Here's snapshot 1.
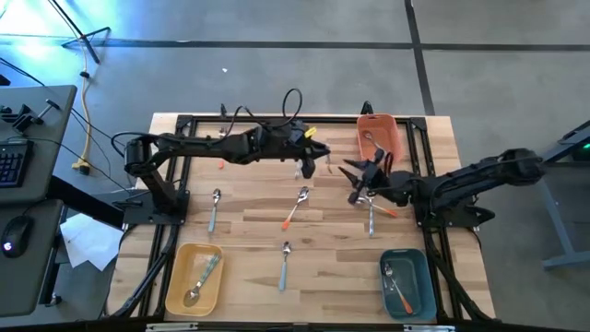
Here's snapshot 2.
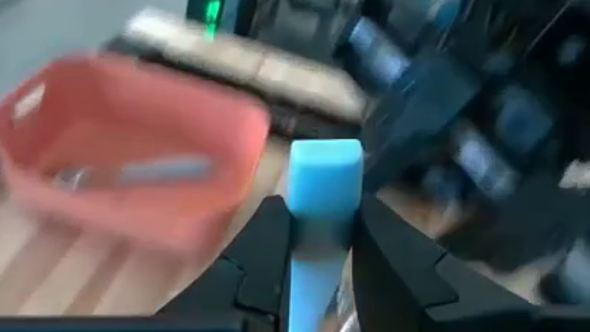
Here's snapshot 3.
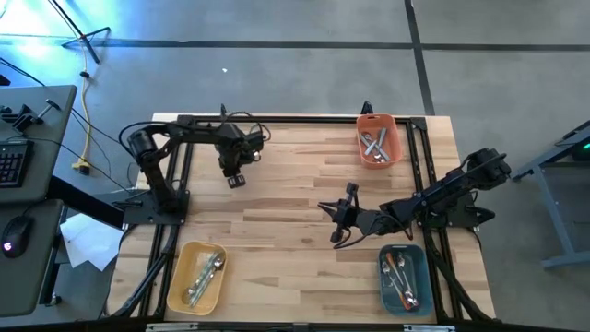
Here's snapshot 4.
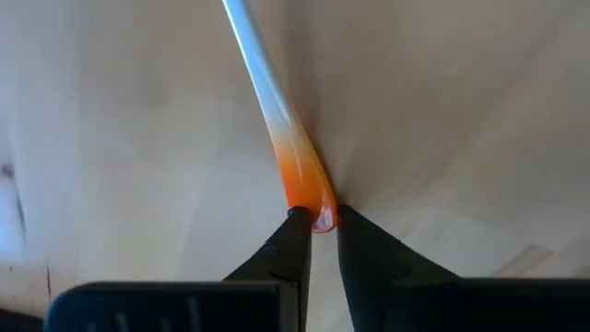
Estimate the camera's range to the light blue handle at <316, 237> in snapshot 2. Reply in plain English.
Its depth is about 3.8 inches.
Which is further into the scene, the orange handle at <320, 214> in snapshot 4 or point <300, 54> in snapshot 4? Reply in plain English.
The orange handle at <320, 214> in snapshot 4 is the farther one.
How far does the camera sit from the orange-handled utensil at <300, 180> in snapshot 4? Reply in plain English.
Roughly 3.5 inches from the viewpoint.
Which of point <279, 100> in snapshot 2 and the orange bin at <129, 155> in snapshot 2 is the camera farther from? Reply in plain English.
The more distant is point <279, 100> in snapshot 2.
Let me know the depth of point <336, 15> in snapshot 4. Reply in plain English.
Approximately 2.5 inches.
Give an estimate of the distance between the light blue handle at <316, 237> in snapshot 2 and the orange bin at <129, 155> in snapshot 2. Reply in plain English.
Around 15.1 inches, point to point.
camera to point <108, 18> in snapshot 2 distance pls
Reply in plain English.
Around 90.2 inches.
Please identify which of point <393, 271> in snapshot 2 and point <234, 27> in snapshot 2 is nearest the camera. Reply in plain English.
Should be point <393, 271> in snapshot 2.
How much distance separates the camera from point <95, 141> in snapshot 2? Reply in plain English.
It's about 17.5 inches away.
